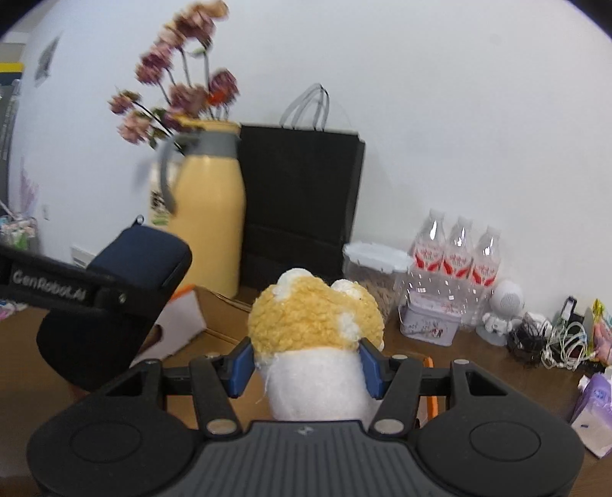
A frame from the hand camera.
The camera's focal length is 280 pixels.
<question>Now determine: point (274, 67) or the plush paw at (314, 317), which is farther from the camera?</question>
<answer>Point (274, 67).</answer>
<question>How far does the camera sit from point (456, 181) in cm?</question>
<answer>49.6 centimeters.</answer>
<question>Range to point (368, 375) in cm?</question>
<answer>10.7 centimeters.</answer>
